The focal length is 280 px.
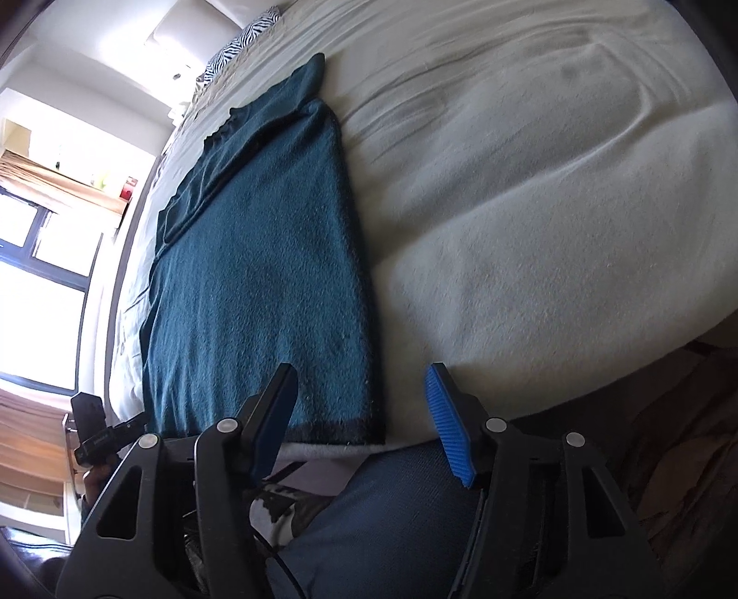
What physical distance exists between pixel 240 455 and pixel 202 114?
1202mm

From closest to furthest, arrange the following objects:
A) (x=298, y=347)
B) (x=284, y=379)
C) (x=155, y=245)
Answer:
(x=284, y=379) < (x=298, y=347) < (x=155, y=245)

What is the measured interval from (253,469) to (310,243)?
18.7 cm

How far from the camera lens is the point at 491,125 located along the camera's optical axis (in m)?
0.160

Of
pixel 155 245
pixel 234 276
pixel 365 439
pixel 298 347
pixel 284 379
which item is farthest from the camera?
pixel 155 245

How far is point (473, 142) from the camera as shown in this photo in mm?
169

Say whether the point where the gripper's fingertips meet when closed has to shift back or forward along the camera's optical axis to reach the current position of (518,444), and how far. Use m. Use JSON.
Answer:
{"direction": "back", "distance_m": 0.063}

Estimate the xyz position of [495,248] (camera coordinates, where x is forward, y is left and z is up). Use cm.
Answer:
(14.1, -7.3, 2.7)

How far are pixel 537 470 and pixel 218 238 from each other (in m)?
0.397

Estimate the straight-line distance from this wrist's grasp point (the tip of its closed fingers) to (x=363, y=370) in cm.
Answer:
3.3

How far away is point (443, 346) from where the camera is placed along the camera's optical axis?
0.144 m

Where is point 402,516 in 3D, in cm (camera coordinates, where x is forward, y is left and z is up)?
(12.7, -2.4, -12.4)

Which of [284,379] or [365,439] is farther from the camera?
[365,439]

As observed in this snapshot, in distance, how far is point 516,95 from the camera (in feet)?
0.480

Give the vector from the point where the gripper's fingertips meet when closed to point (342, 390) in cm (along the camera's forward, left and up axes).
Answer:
(3.8, 1.2, -2.0)

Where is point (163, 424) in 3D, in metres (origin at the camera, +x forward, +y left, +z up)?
(0.350, 0.320, -0.205)

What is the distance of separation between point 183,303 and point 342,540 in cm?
37.1

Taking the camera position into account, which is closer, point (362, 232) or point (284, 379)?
point (284, 379)

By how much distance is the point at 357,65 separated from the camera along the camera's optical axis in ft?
0.924

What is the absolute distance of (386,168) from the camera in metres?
0.211

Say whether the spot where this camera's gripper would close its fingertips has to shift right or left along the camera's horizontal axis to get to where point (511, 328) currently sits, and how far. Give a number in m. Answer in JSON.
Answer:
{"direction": "right", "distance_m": 0.072}

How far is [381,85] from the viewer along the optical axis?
24.2cm

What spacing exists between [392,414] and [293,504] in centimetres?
29.3

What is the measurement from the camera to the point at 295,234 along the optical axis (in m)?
0.243

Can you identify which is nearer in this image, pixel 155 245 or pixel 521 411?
pixel 521 411

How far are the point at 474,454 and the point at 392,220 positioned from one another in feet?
0.533

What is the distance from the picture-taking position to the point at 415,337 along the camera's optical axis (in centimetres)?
15.7
